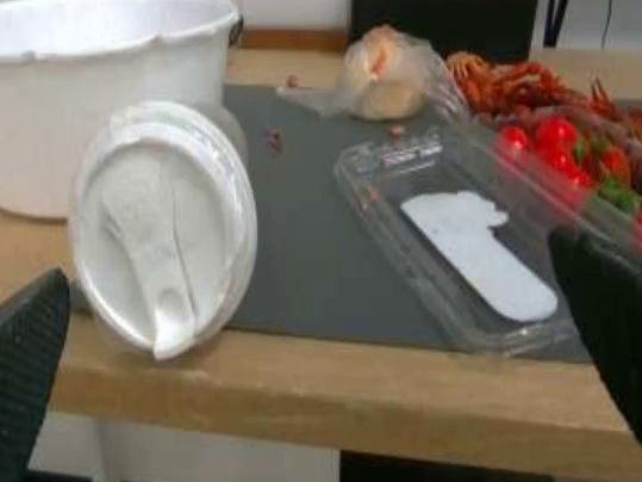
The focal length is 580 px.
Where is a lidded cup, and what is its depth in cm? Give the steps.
Location: (163, 227)
Endpoints: (69, 239), (257, 222)
Apparent size = √((257 - 69)² + (239 - 222)²) = 189 px
Physical size ≈ 8.5 cm
Distance from the camera = focal length · physical size / apparent size = 580 · 8.5 / 189 = 26.1 cm
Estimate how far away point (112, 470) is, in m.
1.150
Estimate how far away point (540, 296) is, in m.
0.299
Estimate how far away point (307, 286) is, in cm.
32.6
